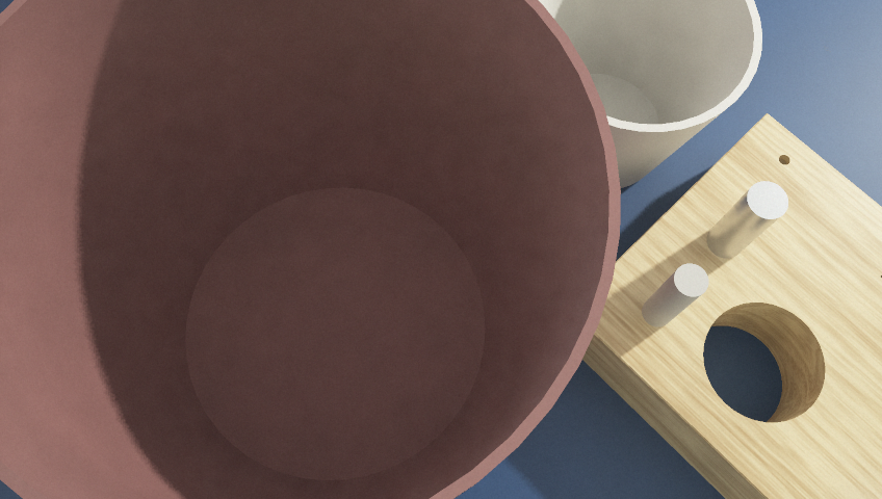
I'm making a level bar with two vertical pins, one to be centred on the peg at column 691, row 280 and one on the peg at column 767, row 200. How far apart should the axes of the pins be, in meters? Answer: 0.04
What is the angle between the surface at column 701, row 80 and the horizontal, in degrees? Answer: 81
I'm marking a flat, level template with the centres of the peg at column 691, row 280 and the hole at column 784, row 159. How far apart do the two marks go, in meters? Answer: 0.08
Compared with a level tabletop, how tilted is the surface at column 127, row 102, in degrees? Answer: 87
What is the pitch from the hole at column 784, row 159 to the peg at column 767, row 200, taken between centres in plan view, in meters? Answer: 0.04
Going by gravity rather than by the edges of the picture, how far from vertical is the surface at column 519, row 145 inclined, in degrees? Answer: 5
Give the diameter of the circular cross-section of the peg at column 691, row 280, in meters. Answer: 0.01
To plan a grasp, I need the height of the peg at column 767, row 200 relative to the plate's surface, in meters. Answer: 0.04
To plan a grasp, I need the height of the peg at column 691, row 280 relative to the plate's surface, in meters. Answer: 0.04
